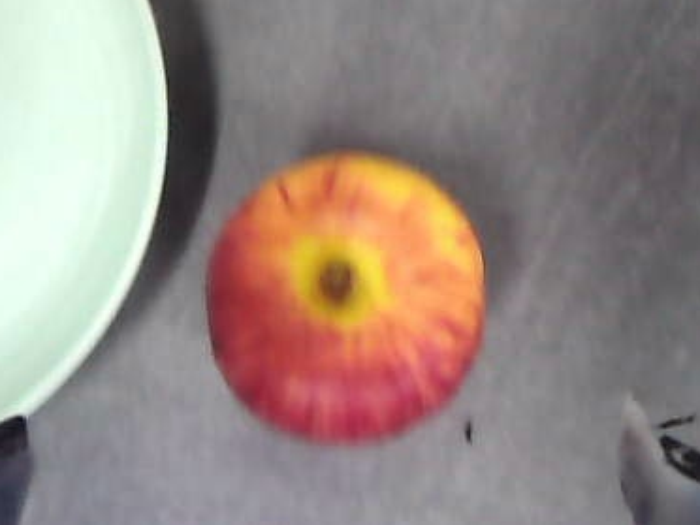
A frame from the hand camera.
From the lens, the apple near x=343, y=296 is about 7.7 inches away.
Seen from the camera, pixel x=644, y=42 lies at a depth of 10.5 inches.
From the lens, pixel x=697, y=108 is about 10.4 inches away.
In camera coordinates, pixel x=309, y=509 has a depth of 9.7 inches.
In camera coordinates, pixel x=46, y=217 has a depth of 9.7 inches.
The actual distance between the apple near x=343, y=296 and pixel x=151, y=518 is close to 3.9 inches.
